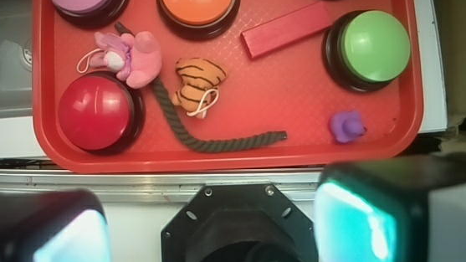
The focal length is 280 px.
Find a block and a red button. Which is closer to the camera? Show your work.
Block: pixel (285, 30), depth ≈ 28.5 cm
Red button: pixel (96, 113), depth ≈ 25.3 cm
Depths: 25.3 < 28.5
Closer to the camera: red button
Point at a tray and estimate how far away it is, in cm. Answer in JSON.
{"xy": [294, 95], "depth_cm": 29.4}
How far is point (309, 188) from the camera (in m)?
0.29
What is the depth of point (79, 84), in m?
0.26
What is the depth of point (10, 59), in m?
0.30
